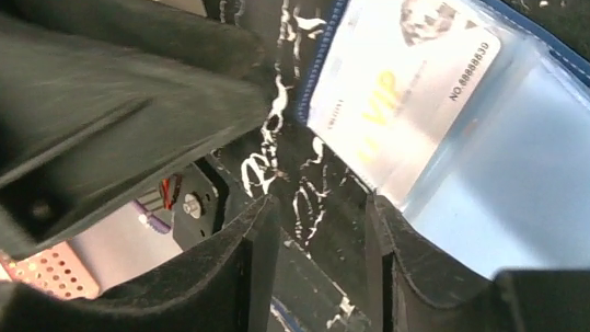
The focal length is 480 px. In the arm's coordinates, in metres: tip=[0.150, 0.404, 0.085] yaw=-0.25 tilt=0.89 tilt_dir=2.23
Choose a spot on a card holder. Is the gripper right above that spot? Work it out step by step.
Card holder: at (532, 166)
Going straight down, the gripper lands at: (424, 154)
Offset right in the picture ≈ 0.043 m
Offset up in the picture ≈ 0.009 m, after correcting for the viewing angle (in raw pixels, the point is below the landing spot)
Picture right, in the arm's axes = (cos(yaw), sin(yaw)) = (cos(-0.25), sin(-0.25)) = (0.969, -0.247)
Picture up, in the arm's axes = (-sin(yaw), cos(yaw)) = (0.247, 0.969)
Move = offset right × picture right + offset up × picture up = 0.043 × (0.969, -0.247) + 0.009 × (0.247, 0.969) = (0.044, -0.002) m
Target = tip + move = (0.150, 0.404) + (0.044, -0.002) = (0.194, 0.402) m
Distance to move = √(0.044² + (-0.002)²) = 0.044 m
Lined up (within 0.02 m)? 0.044 ≥ 0.02, so no
